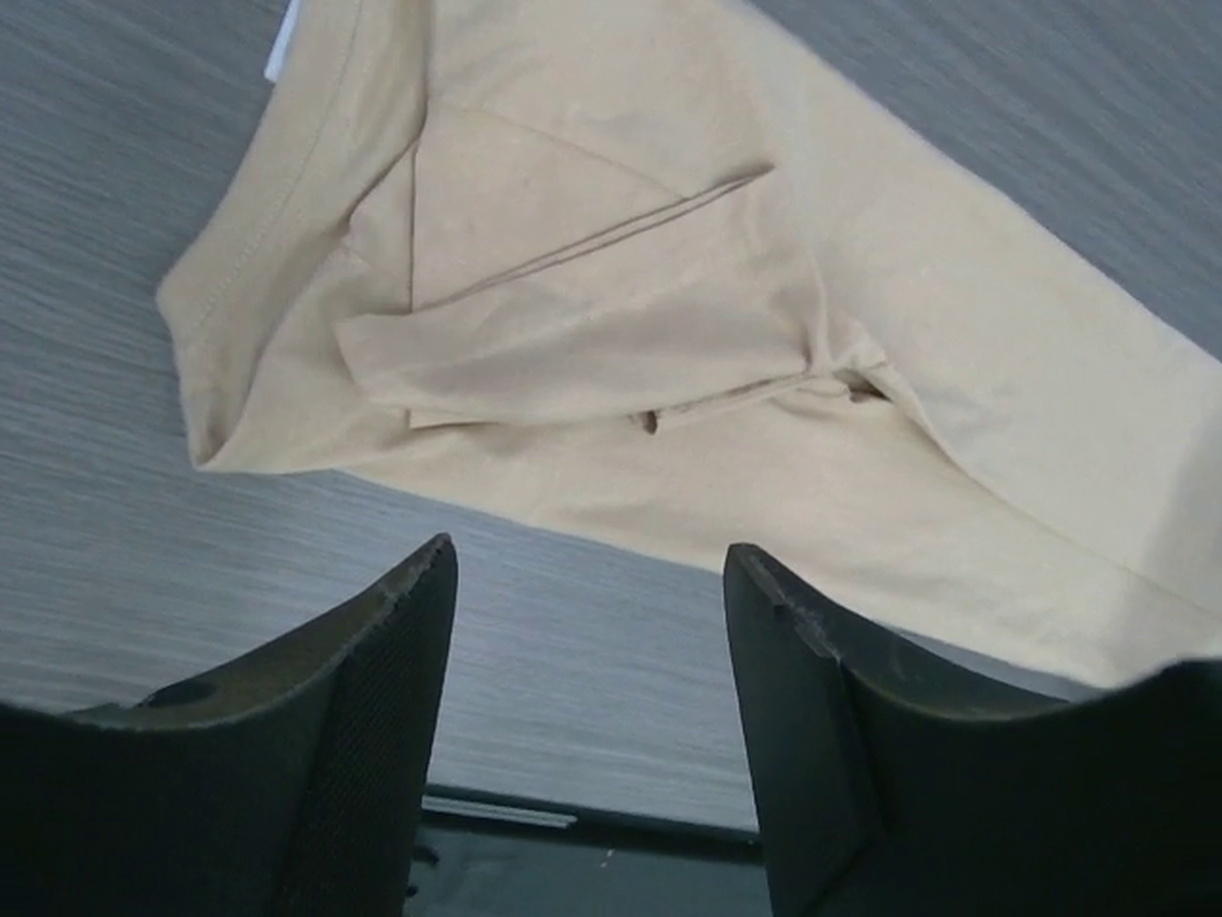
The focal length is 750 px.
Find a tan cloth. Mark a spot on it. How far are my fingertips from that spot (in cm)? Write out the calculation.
Where the fingertips would meet: at (595, 554), depth ≈ 14.9 cm
Tan cloth: at (592, 268), depth ≈ 28.8 cm
Forward = object depth - fingertip depth = 28.8 - 14.9 = 13.9 cm
Right of the fingertips ≈ -0.4 cm
Down from the fingertips ≈ -9.3 cm
Straight-line distance = √(forward² + right² + down²) = √(13.9² + (-0.4)² + (-9.3)²) = 16.7 cm
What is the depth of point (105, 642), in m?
0.264
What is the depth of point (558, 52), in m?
0.265
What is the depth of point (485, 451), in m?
0.293
